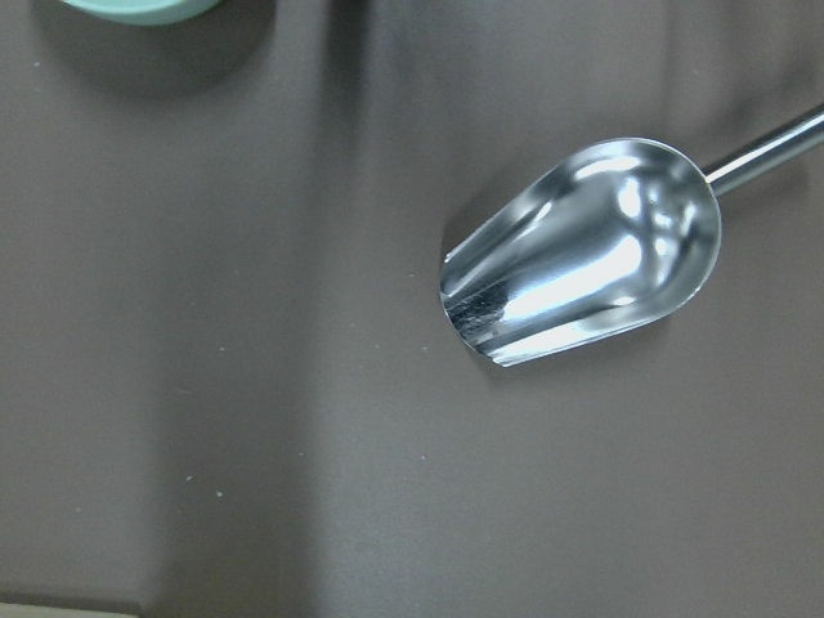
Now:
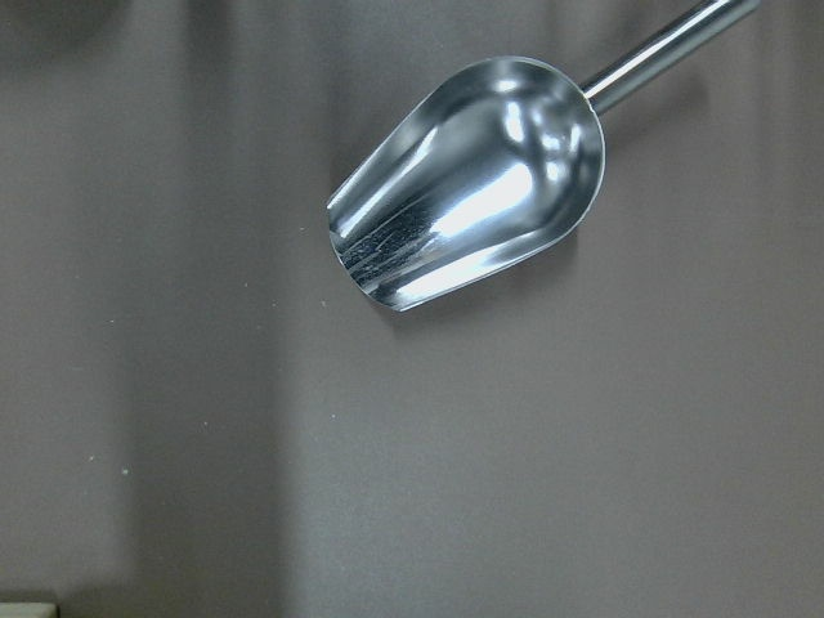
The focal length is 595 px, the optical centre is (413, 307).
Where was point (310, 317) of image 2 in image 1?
[410, 362]
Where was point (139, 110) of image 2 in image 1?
[267, 150]
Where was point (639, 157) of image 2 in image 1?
[737, 237]
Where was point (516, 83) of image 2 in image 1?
[638, 162]
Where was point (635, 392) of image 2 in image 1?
[711, 461]
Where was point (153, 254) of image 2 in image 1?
[268, 289]
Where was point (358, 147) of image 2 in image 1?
[471, 204]
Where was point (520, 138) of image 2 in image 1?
[634, 214]
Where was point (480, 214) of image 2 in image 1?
[587, 282]
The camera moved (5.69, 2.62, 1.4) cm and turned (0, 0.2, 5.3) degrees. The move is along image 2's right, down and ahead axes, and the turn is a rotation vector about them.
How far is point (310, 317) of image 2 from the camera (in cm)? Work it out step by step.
In image 1: (410, 362)
Lens distortion: small
With the camera's turn undone = (410, 362) rotated by (0, -0.2, -5.3) degrees = (413, 362)
Disparity in x = 413 - 310 = 103 px
Pixels from centre = 413 - 413 = 0 px
Depth = (focal length * move right - pixels from centre * move ahead) / disparity = (595 * 5.69 - 0 * 1.4) / 103 = (3385.55 - 0) / 103 = 3385.55 / 103 = 32.9 cm
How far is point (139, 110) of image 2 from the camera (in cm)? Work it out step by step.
In image 1: (267, 150)
Lens distortion: small
With the camera's turn undone = (267, 150) rotated by (0, -0.2, -5.3) degrees = (251, 164)
Disparity in x = 251 - 139 = 112 px
Pixels from centre = 251 - 413 = -162 px
Depth = (focal length * move right - pixels from centre * move ahead) / disparity = (595 * 5.69 - (-162) * 1.4) / 112 = (3385.55 - (-226.8)) / 112 = 3612.35 / 112 = 32.3 cm
